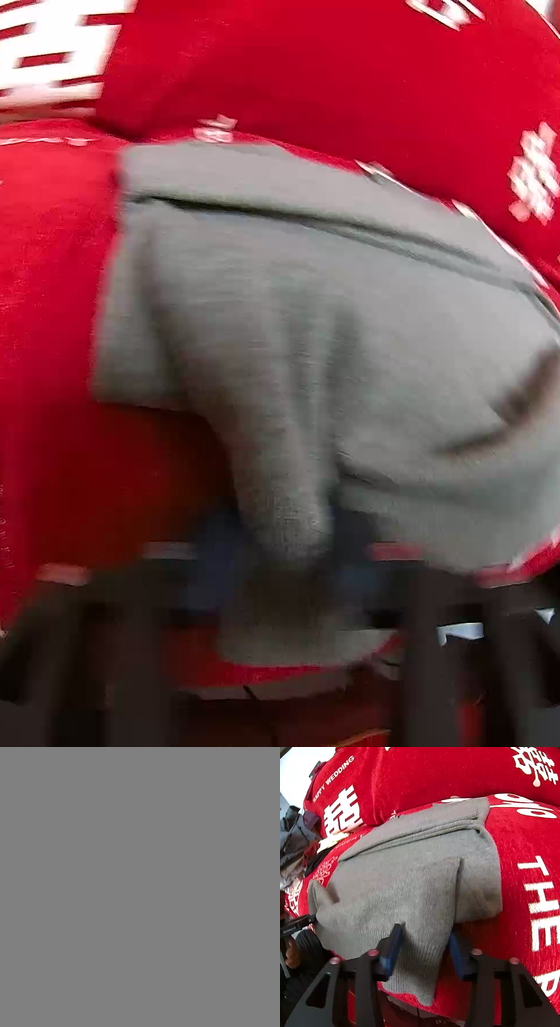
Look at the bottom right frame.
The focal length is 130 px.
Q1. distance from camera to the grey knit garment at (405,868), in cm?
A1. About 18.6 cm

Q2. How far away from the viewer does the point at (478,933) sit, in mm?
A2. About 104 mm

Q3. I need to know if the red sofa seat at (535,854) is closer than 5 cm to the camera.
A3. No

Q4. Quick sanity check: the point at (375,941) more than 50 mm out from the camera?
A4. Yes

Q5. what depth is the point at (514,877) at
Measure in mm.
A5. About 117 mm

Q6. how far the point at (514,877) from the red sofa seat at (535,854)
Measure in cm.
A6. About 5.4 cm

